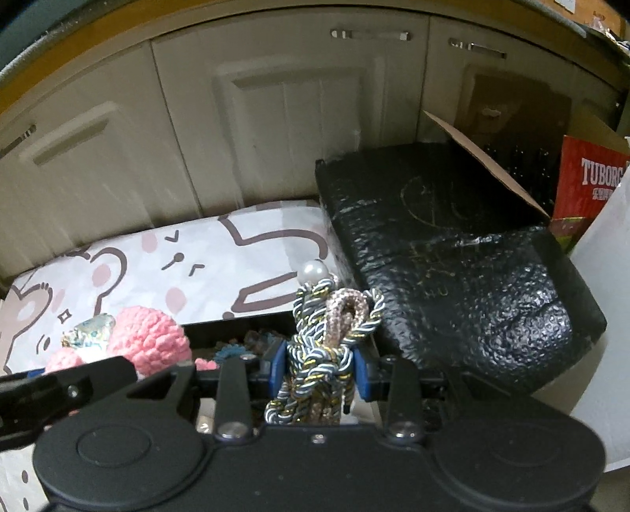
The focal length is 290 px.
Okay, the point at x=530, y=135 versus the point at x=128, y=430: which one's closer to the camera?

The point at x=128, y=430.

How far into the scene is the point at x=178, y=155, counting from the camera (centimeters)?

About 35 cm.

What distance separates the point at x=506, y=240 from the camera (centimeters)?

About 26 cm.

